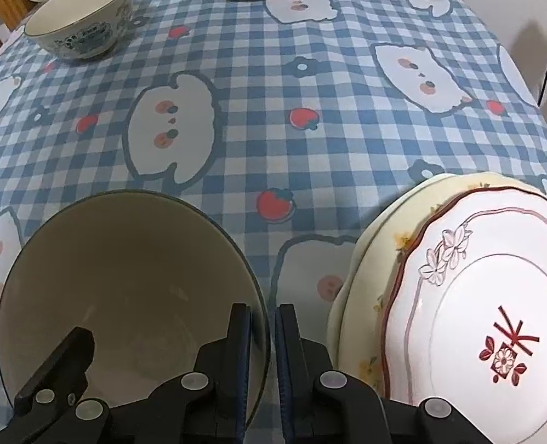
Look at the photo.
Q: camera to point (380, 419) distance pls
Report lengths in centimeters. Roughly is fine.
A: About 6cm
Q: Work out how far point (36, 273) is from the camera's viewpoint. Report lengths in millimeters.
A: About 130mm
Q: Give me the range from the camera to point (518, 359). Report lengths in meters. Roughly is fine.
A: About 0.14m
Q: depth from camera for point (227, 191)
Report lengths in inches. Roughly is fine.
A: About 9in
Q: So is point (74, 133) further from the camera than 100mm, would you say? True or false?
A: True
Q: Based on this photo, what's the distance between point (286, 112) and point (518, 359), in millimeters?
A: About 234mm
